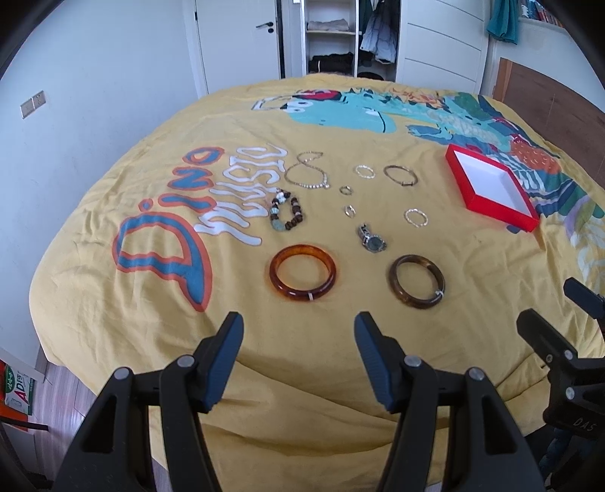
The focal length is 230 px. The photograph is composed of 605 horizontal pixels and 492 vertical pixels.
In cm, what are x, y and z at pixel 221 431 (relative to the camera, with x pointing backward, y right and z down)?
(-15.6, -7.0, 15.8)

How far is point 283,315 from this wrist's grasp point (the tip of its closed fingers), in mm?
111

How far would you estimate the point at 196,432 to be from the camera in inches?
1.71

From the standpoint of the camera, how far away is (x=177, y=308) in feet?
0.77

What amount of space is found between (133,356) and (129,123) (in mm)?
1724

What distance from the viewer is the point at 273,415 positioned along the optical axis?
0.17 meters

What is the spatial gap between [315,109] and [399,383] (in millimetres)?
764

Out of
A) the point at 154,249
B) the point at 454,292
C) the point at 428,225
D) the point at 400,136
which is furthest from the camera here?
the point at 400,136

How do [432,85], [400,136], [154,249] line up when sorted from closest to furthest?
[154,249], [400,136], [432,85]

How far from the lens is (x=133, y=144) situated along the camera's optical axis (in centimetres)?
122.2

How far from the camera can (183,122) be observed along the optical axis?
685 millimetres

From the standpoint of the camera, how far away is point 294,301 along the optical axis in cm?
24.6

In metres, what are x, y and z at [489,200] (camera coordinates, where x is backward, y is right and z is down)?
(-0.306, 0.343, -0.100)

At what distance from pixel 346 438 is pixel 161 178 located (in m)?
0.55

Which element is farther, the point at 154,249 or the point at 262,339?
the point at 154,249

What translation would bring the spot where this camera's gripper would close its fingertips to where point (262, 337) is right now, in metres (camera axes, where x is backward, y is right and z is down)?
(-0.092, -0.037, 0.048)

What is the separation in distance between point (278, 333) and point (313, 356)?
42 mm

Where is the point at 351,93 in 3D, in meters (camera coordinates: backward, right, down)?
(-0.764, 0.210, -0.658)

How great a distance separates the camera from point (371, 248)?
0.29m

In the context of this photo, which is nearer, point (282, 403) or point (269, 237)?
point (282, 403)

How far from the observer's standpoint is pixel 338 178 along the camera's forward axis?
1.294ft

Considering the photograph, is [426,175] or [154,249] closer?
[154,249]

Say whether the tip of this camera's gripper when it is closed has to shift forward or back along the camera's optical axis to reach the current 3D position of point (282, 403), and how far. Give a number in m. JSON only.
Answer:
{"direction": "forward", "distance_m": 0.041}

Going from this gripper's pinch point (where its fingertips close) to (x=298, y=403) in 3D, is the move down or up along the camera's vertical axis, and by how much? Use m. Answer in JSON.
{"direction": "down", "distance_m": 0.095}

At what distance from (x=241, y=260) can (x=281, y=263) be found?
49 mm

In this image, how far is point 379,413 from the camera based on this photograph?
6.89 inches

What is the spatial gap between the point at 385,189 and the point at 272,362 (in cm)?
32.9
